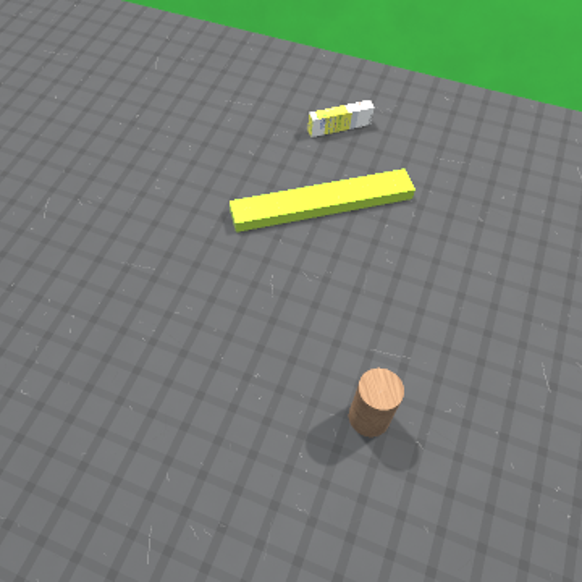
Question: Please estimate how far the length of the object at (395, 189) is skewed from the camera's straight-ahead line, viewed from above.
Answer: 70°

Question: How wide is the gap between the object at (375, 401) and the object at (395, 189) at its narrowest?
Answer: 172 mm

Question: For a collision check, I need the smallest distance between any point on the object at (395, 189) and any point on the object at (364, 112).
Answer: 70 mm

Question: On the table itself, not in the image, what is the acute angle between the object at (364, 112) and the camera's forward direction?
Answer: 67°

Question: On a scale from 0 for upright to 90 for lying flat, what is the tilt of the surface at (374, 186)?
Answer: 90°

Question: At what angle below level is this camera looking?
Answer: 57°

